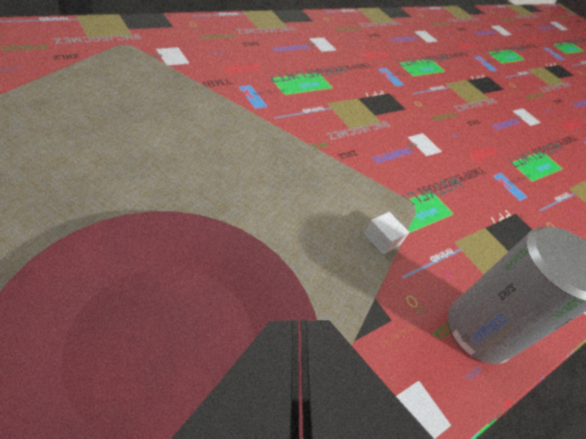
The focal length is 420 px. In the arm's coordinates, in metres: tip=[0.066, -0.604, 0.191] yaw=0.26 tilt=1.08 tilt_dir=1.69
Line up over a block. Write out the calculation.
Block: at (385, 232)
Where the gripper would land, going straight down: below the picture
Gap right in the picture: about 0.138 m
Gap up in the picture: about 0.209 m
Picture right, in the arm's axes = (cos(yaw), sin(yaw)) = (cos(0.26), sin(0.26)) = (0.966, 0.257)
Picture up, in the arm's axes = (-sin(yaw), cos(yaw)) = (-0.257, 0.966)
Move = gap right * picture right + gap up * picture up = 0.138 * (0.966, 0.257) + 0.209 * (-0.257, 0.966) = (0.080, 0.237) m
Target = tip + move = (0.066, -0.604) + (0.080, 0.237) = (0.146, -0.367) m
Length of the move = sqrt(0.080^2 + 0.237^2) = 0.250 m
Lined up to begin with (within 0.02 m)? 0.250 >= 0.02, so no
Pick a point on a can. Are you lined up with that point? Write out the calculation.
Can: at (522, 296)
Where the gripper would land, going straight down: below the picture
Gap right in the picture: about 0.203 m
Gap up in the picture: about 0.110 m
Picture right, in the arm's axes = (cos(yaw), sin(yaw)) = (cos(0.26), sin(0.26)) = (0.966, 0.257)
Picture up, in the arm's axes = (-sin(yaw), cos(yaw)) = (-0.257, 0.966)
Move = gap right * picture right + gap up * picture up = 0.203 * (0.966, 0.257) + 0.110 * (-0.257, 0.966) = (0.168, 0.158) m
Target = tip + move = (0.066, -0.604) + (0.168, 0.158) = (0.234, -0.446) m
Length of the move = sqrt(0.168^2 + 0.158^2) = 0.231 m
Lined up (within 0.02 m)? 0.231 >= 0.02, so no
